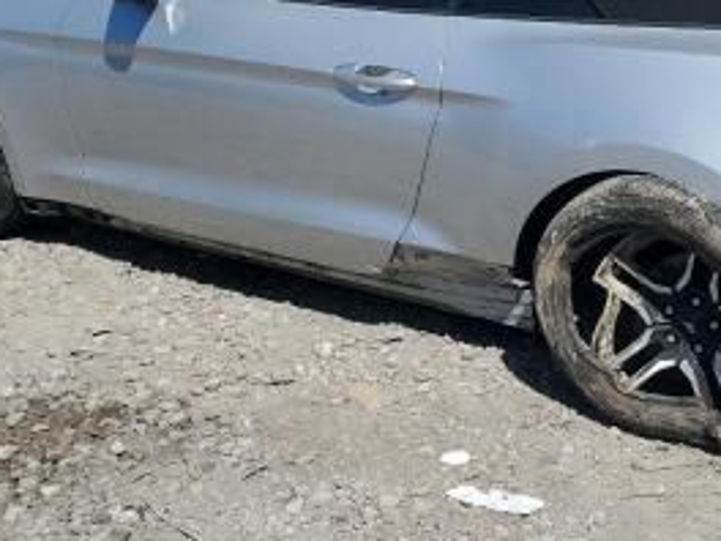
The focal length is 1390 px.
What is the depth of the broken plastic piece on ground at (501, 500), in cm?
328.3
